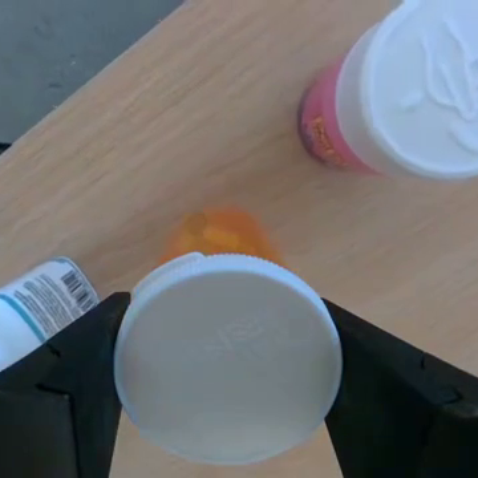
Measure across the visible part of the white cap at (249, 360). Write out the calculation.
Actual size ~ 4.2 cm
Edge pixels: (116, 353), (340, 366)
Size in the image = sqrt((340 - 116)**2 + (366 - 353)**2) = 224 px
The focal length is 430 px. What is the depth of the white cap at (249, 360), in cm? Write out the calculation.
Distance from the camera = focal length * actual size / size in the image = 430 * 4.2 / 224 = 8.1 cm
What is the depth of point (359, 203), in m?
0.161
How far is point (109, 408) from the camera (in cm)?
7.6
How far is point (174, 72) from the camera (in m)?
0.156
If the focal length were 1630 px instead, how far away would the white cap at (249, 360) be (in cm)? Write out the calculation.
Distance from the camera = focal length * actual size / size in the image = 1630 * 4.2 / 224 = 30.6 cm
